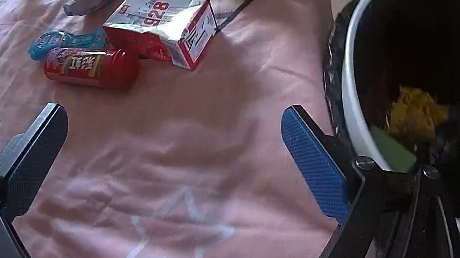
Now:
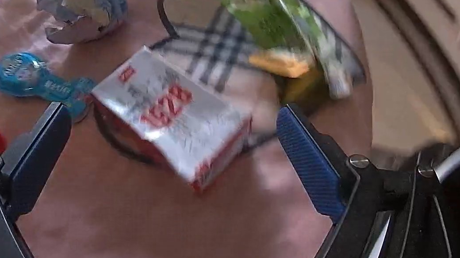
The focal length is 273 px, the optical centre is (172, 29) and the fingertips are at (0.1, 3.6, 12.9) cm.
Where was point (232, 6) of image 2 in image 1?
out of view
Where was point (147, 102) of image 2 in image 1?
[141, 18]
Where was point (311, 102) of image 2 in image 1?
out of view
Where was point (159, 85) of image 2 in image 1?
[147, 7]
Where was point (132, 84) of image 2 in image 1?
[129, 13]
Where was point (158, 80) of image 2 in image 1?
[145, 5]
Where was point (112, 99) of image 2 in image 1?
[118, 23]
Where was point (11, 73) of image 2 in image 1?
[44, 44]
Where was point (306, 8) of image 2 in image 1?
out of view
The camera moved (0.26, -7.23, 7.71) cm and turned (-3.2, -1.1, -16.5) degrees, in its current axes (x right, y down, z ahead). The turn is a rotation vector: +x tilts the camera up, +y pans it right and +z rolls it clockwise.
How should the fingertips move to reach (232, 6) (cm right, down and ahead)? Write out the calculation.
Match in image 1: out of view, so can't triangulate
Depth ≈ 19.8 cm
Right of the camera ≈ 4.5 cm
Down from the camera ≈ -1.7 cm
From the fingertips = (right, down, depth) - fingertips = (4.5, -1.7, 19.8) - (0.1, 3.6, 12.9) = (4.4, -5.3, 6.9) cm
Between the fingers? no
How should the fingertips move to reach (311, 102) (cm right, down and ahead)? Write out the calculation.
Match in image 1: out of view, so can't triangulate
Depth ≈ 15.0 cm
Right of the camera ≈ 8.7 cm
Down from the camera ≈ 4.6 cm
From the fingertips = (right, down, depth) - fingertips = (8.7, 4.6, 15.0) - (0.1, 3.6, 12.9) = (8.6, 1.0, 2.1) cm
Between the fingers? no
